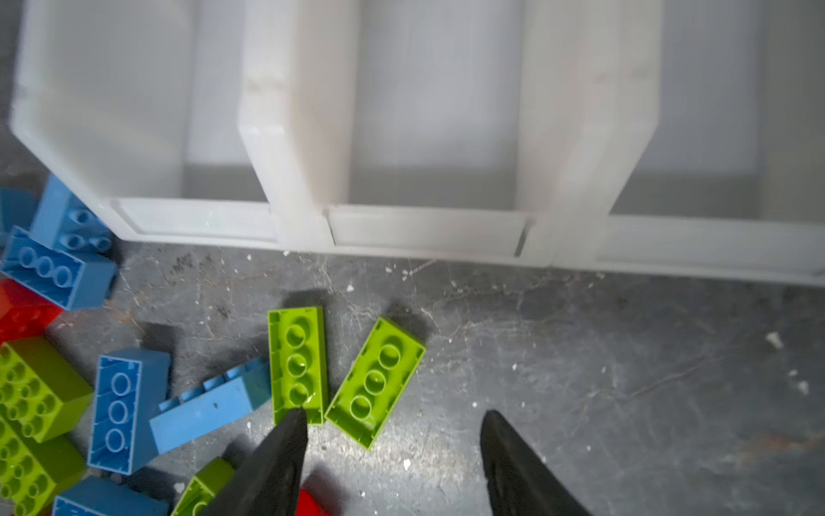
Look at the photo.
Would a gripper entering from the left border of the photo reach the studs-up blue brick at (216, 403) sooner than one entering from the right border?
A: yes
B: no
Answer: A
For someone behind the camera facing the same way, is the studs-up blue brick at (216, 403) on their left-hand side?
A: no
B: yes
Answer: B
